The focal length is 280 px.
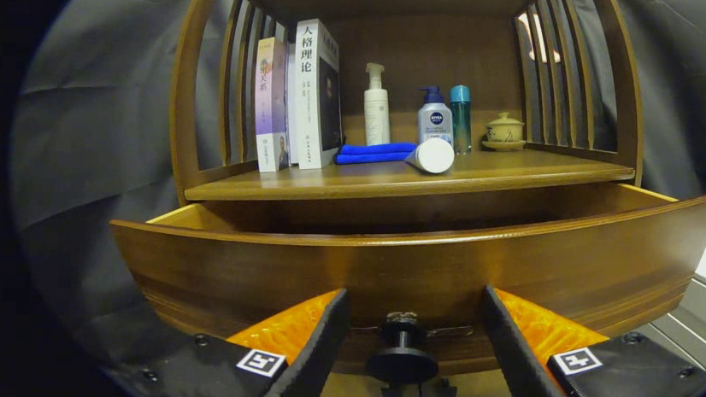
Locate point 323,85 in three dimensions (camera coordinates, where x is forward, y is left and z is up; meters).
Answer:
(0.413, 0.055, 0.202)

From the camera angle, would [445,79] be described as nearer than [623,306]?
No

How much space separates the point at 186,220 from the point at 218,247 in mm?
144

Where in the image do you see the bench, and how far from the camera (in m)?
[533, 173], 0.237 m

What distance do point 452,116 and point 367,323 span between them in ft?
1.391

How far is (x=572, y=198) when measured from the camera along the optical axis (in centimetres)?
29.1

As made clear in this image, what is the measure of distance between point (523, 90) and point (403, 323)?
1.903 feet

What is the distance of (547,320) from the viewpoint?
87 mm

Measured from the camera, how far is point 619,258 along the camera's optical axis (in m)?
0.113

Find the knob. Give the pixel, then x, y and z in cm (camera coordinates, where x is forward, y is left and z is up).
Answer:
(403, 355), at (10.9, -1.8, -8.4)

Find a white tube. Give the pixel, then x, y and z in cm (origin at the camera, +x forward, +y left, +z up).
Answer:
(431,154), at (27.3, -7.8, 5.1)

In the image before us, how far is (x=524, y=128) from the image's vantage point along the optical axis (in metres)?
0.496

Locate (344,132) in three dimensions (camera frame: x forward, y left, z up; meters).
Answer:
(0.573, 0.023, 0.156)

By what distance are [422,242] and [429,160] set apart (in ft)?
0.532

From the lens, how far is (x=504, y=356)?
87 millimetres

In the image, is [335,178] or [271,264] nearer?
[271,264]

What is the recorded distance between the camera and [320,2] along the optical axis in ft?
1.384

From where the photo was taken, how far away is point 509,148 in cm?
44.8

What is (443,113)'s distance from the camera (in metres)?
0.438

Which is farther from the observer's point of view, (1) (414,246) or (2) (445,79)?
(2) (445,79)
